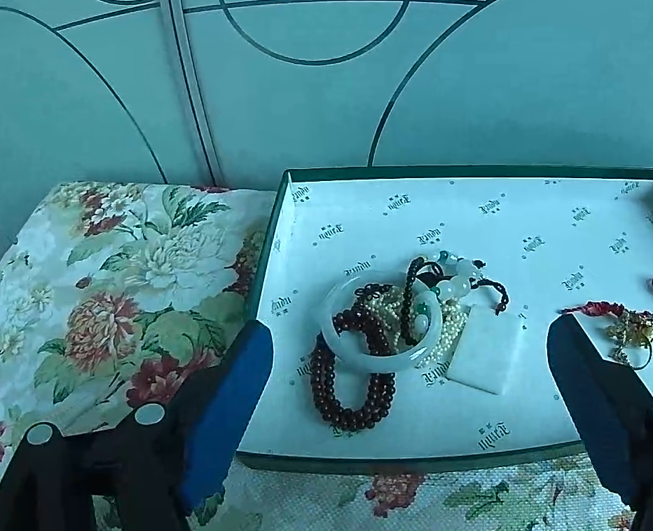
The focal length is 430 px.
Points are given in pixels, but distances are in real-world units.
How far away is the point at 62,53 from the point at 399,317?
0.407 metres

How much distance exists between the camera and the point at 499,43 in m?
0.258

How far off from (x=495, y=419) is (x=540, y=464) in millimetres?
36

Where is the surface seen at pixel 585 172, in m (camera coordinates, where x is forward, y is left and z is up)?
(0.287, -0.202, 0.071)

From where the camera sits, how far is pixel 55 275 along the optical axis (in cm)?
32.2

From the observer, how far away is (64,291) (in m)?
0.310

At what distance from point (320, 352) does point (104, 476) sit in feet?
0.581

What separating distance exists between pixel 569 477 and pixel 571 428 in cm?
2.9

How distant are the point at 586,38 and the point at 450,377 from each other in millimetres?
252

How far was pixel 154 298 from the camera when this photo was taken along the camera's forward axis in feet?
0.971

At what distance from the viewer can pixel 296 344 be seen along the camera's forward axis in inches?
10.22

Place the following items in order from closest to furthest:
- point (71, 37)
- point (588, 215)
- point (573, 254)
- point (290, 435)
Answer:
point (290, 435) < point (573, 254) < point (588, 215) < point (71, 37)

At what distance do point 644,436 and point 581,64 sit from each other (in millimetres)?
291

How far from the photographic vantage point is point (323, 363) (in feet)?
0.788

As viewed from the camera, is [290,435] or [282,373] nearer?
[290,435]

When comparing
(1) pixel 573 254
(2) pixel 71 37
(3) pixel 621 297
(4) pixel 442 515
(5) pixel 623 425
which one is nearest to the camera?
(5) pixel 623 425

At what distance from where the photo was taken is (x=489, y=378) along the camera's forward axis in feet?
0.738

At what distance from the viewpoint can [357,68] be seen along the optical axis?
11.86 inches

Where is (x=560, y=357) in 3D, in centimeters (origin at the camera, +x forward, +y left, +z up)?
(9.8, -5.9, -2.5)

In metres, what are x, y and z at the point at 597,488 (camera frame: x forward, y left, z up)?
(0.172, -0.134, -0.125)

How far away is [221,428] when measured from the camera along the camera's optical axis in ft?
0.300

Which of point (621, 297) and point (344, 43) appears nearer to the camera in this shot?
point (621, 297)

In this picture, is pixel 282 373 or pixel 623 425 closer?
pixel 623 425
